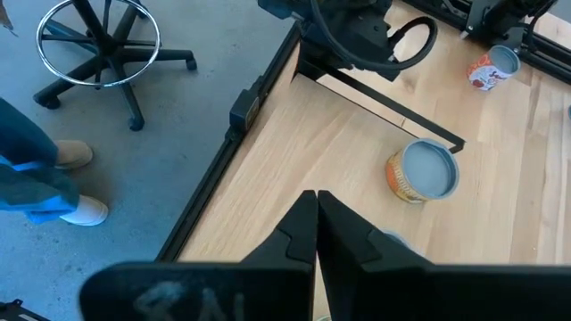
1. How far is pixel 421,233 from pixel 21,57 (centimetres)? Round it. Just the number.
156
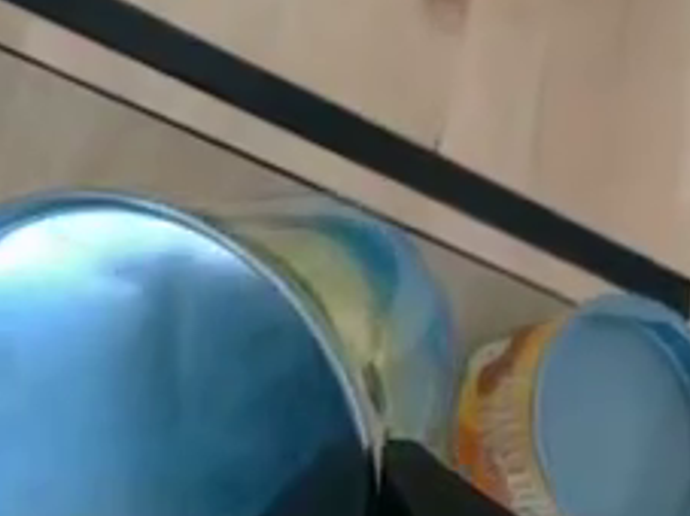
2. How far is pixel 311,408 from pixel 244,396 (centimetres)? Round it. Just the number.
1
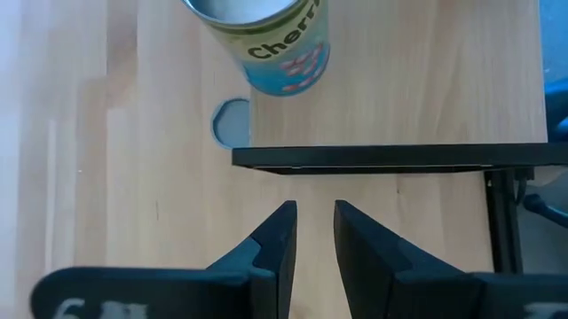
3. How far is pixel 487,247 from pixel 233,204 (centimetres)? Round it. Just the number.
30
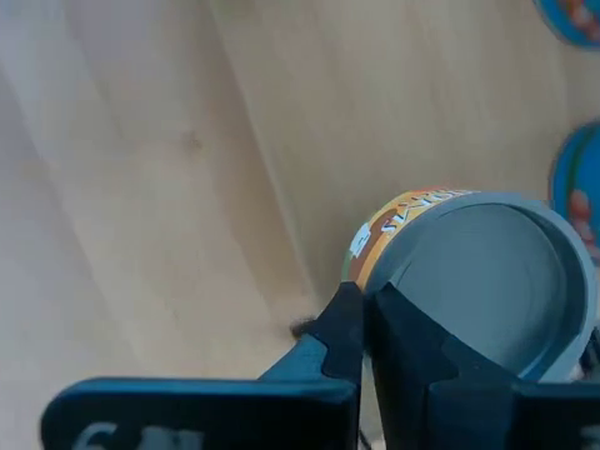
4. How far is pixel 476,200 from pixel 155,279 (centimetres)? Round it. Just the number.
23
